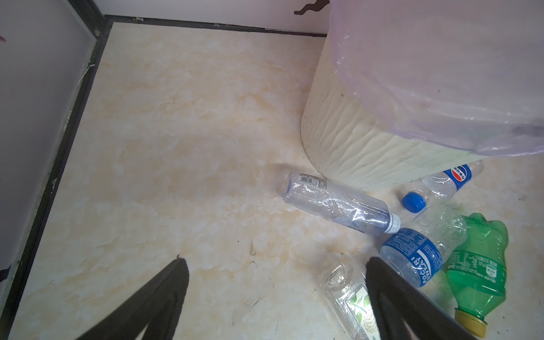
- depth of the green bottle
Use centimeters.
- 27.4 centimeters.
- For the fingertips to meet the yellow cap, what sideways, vertical and forward/back shift is required (centimeters)?
- Right 26.6 centimeters, down 20.6 centimeters, forward 7.0 centimeters.
- What's the sideways correction so the jaws line up with the green bottle (centimeters)?
- Right 29.4 centimeters.
